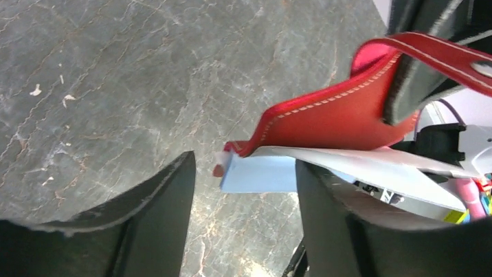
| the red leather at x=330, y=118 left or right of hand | Right |
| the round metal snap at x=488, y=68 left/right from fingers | 0.069 m right |
